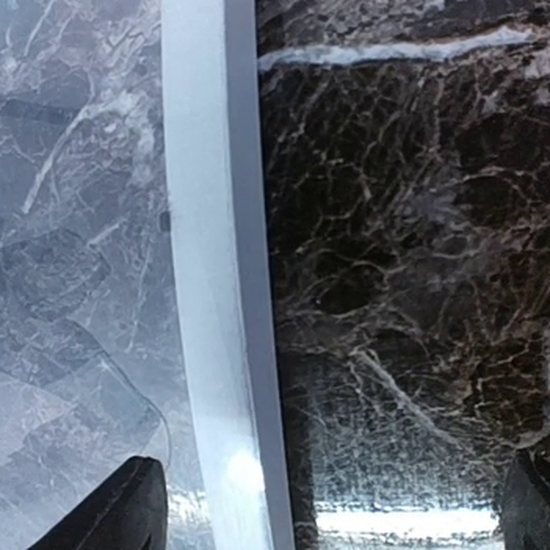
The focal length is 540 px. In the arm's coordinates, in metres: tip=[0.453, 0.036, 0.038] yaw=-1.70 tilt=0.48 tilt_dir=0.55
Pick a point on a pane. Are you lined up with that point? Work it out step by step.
Pane: at (14, 367)
Spot straight below the gripper: (367, 435)
Gap right in the image ≈ -0.122 m
Gap up in the image ≈ -0.003 m
Image right, in the arm's axes = (cos(yaw), sin(yaw)) = (cos(-1.70), sin(-1.70)) = (-0.129, -0.992)
Image up, in the arm's axes = (-sin(yaw), cos(yaw)) = (0.992, -0.129)
Move = gap right × image right + gap up × image up = -0.122 × (-0.129, -0.992) + (-0.003) × (0.992, -0.129) = (0.013, 0.121) m
Target = tip + move = (0.453, 0.036) + (0.013, 0.121) = (0.466, 0.157) m
Distance to move = √(0.013² + 0.121²) = 0.122 m
Lined up (within 0.02 m)? 0.122 ≥ 0.02, so no
